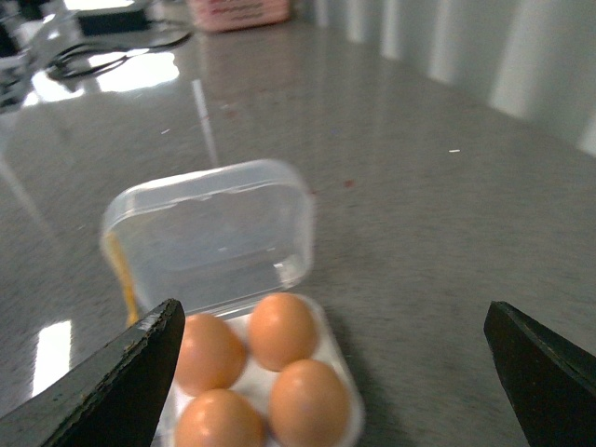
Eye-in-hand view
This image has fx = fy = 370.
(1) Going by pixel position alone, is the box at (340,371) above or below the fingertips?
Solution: below
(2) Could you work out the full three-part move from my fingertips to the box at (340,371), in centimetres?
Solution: 1.4 cm right, 9.3 cm down, 5.6 cm forward
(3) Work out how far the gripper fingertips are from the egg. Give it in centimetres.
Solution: 8.9 cm
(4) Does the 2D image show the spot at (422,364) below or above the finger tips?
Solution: below
